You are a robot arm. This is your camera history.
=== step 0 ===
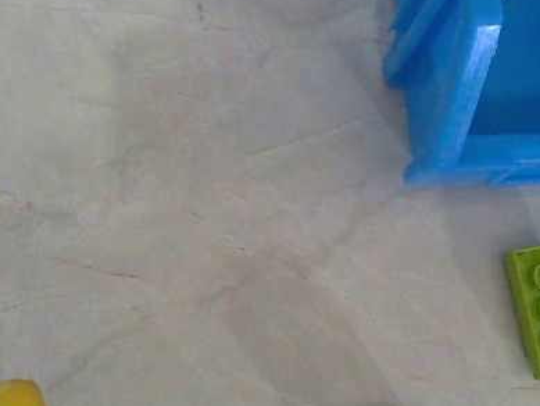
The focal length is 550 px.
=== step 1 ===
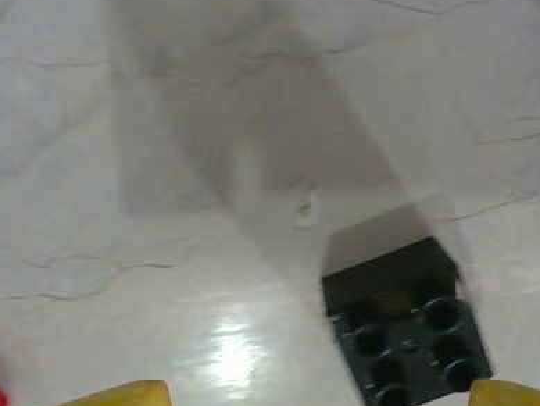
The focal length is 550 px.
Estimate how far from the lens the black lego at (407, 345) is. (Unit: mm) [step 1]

120 millimeters

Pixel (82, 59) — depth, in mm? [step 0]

280 millimeters

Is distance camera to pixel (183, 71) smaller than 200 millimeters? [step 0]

no

